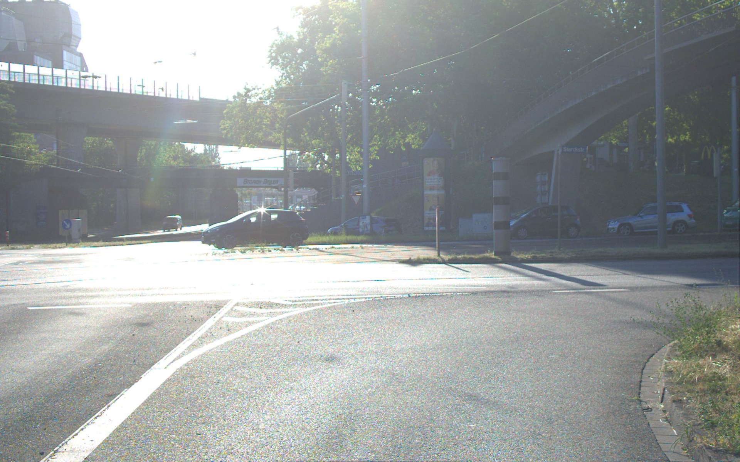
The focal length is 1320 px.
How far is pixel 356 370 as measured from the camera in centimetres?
1234

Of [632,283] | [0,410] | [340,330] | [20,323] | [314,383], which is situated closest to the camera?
[0,410]

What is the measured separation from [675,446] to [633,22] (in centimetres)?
6480

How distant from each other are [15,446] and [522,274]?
64.8ft

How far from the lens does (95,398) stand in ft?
33.9

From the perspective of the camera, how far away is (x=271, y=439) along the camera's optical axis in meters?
8.62

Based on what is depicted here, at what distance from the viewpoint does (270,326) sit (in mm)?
16208

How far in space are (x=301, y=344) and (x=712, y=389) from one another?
17.7 ft

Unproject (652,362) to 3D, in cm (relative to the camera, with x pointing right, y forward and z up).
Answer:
(281, 1299, -133)

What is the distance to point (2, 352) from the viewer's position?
13550mm

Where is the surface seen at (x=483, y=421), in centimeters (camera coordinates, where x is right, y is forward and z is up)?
(83, 942, -138)

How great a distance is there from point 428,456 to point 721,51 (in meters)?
38.1

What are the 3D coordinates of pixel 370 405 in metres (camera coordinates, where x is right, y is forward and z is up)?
(0.03, 10.07, -1.36)

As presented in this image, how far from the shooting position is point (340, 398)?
10.3 metres

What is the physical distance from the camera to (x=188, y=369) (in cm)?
1214

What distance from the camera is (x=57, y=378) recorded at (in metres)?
11.6

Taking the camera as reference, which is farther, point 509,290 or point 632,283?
point 632,283

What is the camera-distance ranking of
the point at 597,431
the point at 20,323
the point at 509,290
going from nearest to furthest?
the point at 597,431 < the point at 20,323 < the point at 509,290

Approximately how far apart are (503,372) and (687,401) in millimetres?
2724

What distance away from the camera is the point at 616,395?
10691 mm

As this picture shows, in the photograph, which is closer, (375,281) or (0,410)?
(0,410)

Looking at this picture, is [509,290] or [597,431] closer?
[597,431]

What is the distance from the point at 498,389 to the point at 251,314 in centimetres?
743
